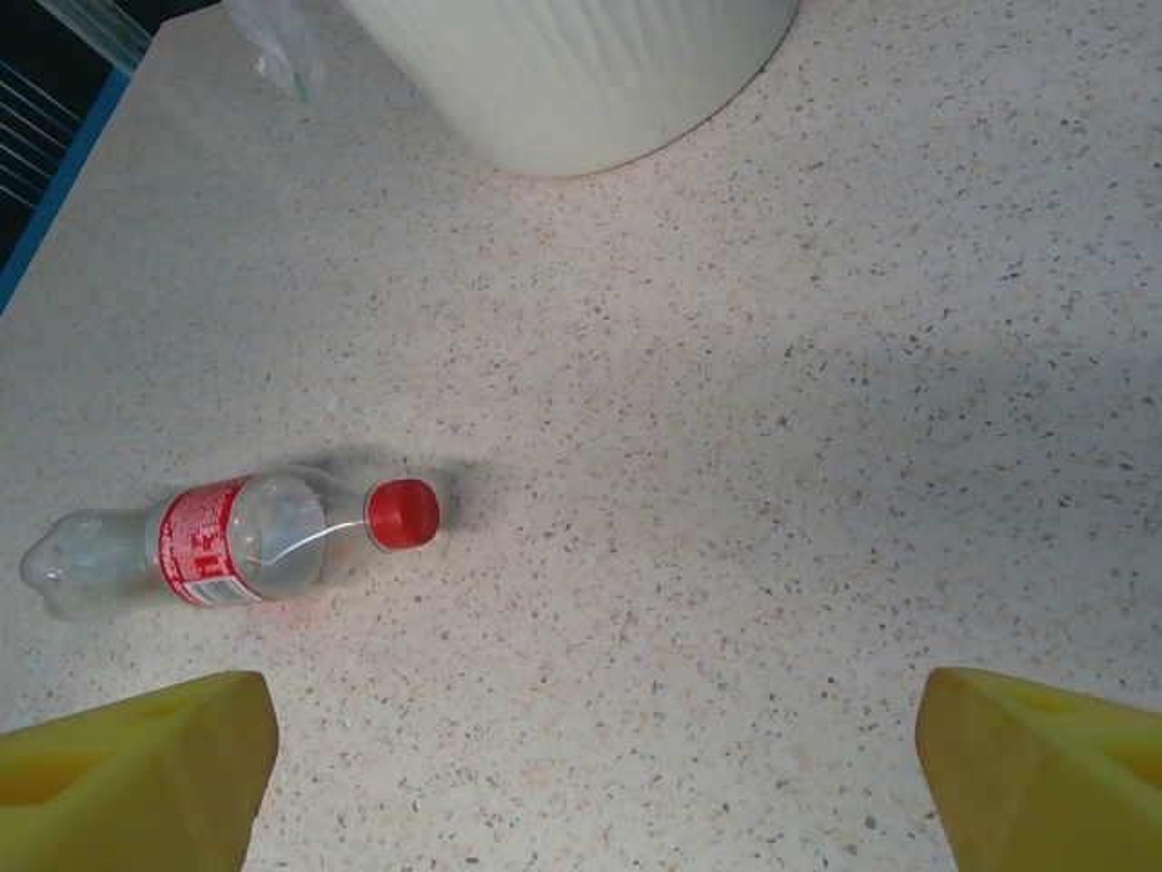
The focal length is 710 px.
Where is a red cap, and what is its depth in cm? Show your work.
Position in the image: (402, 513)
Opposite edges: (365, 515), (438, 515)
Size in the image = 438 - 365 = 73 px
True size ≈ 3.1 cm
Depth = focal length × true size / size in the image = 710 × 3.1 / 73 = 30.2 cm
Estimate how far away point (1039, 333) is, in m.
0.26
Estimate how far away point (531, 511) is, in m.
0.32
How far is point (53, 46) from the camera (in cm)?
72.4
